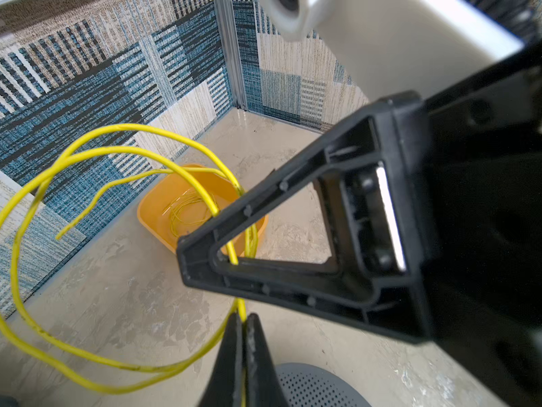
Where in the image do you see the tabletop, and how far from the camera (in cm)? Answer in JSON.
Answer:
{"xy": [117, 303], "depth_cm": 38.7}

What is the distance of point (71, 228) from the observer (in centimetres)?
44.6

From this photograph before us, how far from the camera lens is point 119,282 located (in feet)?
1.339

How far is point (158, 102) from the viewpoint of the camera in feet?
1.691

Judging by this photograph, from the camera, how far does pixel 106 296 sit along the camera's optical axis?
394 mm

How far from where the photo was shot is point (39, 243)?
1.322ft

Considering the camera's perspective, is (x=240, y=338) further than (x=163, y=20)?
No

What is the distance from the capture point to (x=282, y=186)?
0.247ft

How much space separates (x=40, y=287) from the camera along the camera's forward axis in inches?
16.67

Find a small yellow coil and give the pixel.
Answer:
[187, 214]

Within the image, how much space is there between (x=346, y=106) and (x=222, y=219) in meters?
0.597

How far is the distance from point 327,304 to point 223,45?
0.716 m

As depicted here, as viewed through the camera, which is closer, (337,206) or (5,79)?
(337,206)

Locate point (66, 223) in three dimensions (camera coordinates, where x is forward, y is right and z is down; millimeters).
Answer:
(434, -429, 40)

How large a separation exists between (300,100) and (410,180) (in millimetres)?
638

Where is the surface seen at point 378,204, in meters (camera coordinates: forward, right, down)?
(0.069, 0.030, 0.000)

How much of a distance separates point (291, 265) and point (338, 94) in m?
0.579

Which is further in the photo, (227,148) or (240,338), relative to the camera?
(227,148)

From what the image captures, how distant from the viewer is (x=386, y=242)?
0.069 m
